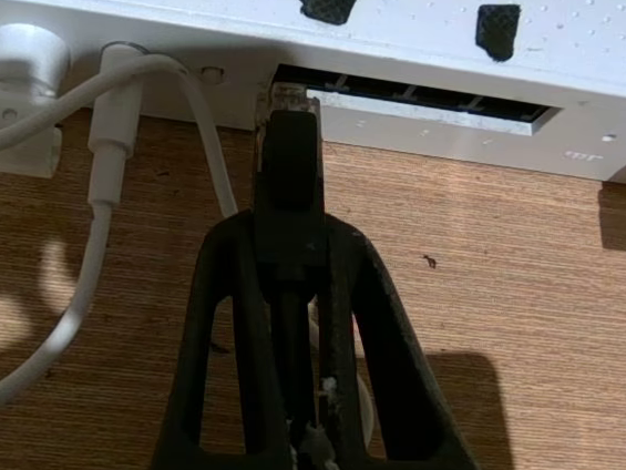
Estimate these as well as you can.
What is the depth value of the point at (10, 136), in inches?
4.3 in
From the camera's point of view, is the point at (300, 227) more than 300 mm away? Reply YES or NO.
NO
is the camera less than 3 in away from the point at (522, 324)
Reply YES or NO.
NO
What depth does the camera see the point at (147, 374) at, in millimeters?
132 mm
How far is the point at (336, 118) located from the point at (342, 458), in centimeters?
8.1 cm
